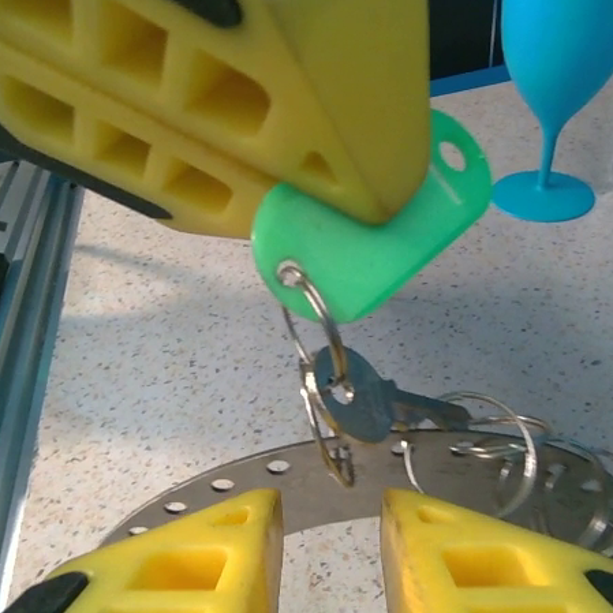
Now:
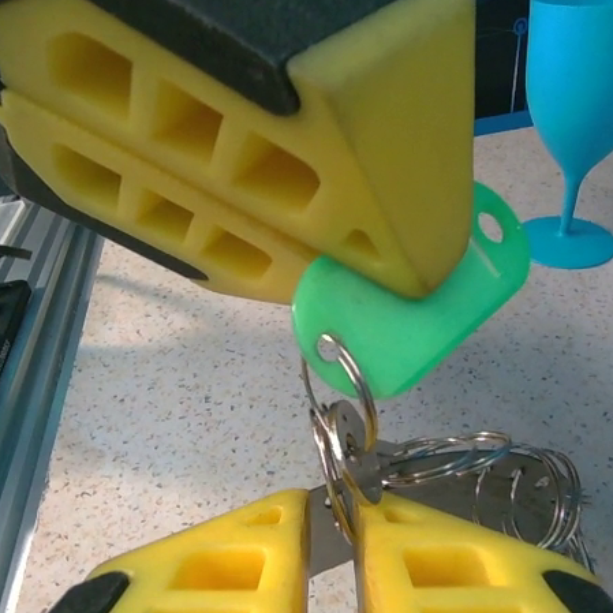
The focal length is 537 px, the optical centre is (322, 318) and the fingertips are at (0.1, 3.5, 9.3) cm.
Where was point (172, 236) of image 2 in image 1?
[131, 172]
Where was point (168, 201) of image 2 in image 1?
[124, 133]
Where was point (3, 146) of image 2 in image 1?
out of view
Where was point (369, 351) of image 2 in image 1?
[330, 277]
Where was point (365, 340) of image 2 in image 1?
[325, 266]
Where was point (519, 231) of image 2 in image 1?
[483, 165]
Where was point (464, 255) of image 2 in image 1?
[424, 182]
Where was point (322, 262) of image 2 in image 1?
[281, 189]
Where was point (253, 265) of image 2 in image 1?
[214, 199]
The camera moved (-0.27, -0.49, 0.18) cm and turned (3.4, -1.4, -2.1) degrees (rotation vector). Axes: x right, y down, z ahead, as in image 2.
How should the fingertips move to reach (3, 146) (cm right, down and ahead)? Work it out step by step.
Match in image 1: out of view, so can't triangulate
Depth by eye ≈ 7.6 cm
Right of the camera = (x - centre x) · depth / focal length = (3 - 322) · 7.6 / 537 = -4.5 cm
Down from the camera = (y - centre y) · depth / focal length = (146 - 318) · 7.6 / 537 = -2.4 cm
From the fingertips = (right, down, depth) - fingertips = (-4.5, -2.4, 7.6) - (0.1, 3.5, 9.3) = (-4.6, -5.9, -1.7) cm
Between the fingers? no
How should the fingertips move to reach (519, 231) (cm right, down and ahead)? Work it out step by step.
Match in image 1: (483, 165)
Lens distortion: small
Corrected for the turn = (483, 165) rotated by (-3.4, 1.4, 2.1) degrees = (500, 204)
Disparity in y = 204 - 231 = -27 px
Pixels from centre = 204 - 318 = -114 px
Depth = (focal length · move down - pixels from centre · move ahead) / disparity = (537 · (-0.49) - (-114) · 0.18) / (-27) = (-263.13 - (-20.52)) / (-27) = -242.61 / (-27) = 9.0 cm
Right of the camera = (x - centre x) · depth / focal length = (519 - 322) · 9.0 / 537 = 3.3 cm
Down from the camera = (y - centre y) · depth / focal length = (231 - 318) · 9.0 / 537 = -1.5 cm
From the fingertips = (right, down, depth) - fingertips = (3.3, -1.5, 9.0) - (0.1, 3.5, 9.3) = (3.2, -5.0, -0.3) cm
Between the fingers? no
